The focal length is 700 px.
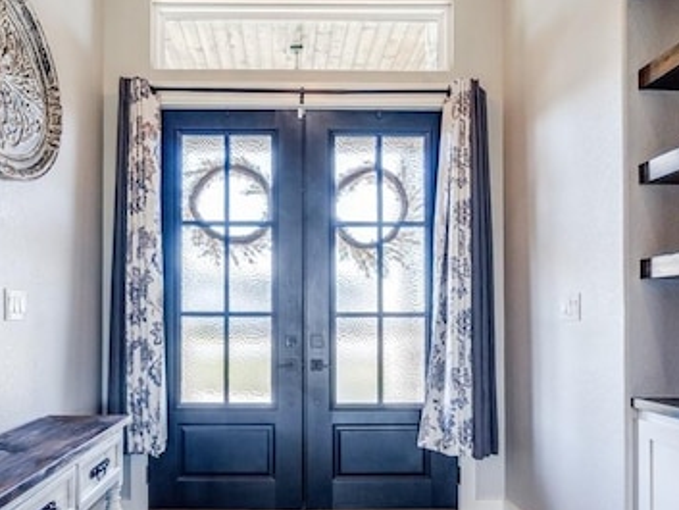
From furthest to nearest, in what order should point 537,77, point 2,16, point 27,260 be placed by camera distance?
point 537,77 > point 27,260 > point 2,16

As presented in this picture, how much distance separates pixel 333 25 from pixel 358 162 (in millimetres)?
861

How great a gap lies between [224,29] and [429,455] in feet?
9.24

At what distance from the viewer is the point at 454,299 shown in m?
3.89

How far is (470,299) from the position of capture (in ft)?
12.8

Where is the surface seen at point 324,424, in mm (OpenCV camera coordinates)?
(-92, 977, 4096)

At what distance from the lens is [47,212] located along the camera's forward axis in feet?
10.2

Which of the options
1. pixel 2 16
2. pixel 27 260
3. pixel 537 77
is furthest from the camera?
pixel 537 77

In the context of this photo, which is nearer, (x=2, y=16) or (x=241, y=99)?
(x=2, y=16)

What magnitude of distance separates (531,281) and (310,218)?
1.29 meters

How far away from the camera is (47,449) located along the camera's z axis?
7.70ft

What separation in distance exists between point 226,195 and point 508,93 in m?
1.76

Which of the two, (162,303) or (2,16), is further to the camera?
(162,303)

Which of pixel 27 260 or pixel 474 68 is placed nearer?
pixel 27 260

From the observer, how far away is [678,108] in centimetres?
270

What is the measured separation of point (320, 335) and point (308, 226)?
25.3 inches

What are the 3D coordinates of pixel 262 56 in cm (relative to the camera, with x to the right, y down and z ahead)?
(-47, -120, 415)

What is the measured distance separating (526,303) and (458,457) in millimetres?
1006

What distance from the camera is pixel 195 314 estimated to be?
4.07 m

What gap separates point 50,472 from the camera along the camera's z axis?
2.13 meters

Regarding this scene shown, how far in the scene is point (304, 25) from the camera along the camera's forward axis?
4166mm

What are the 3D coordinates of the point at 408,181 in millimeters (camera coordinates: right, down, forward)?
(410, -439, 4143)

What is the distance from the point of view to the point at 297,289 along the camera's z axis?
407 cm
